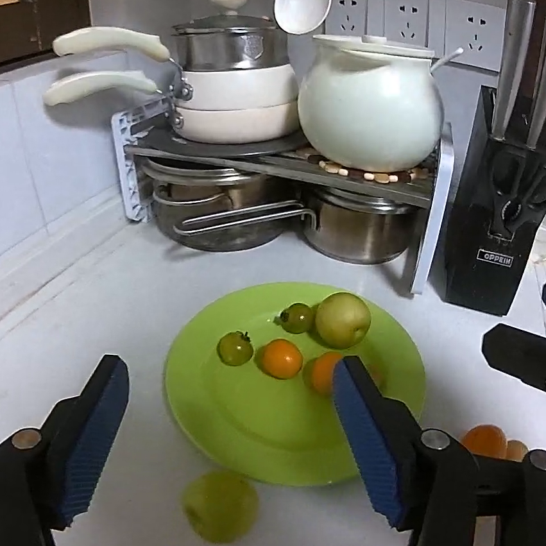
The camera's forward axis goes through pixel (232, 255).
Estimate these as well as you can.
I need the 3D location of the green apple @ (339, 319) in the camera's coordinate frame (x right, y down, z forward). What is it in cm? (9.5, 5.0, 33.3)
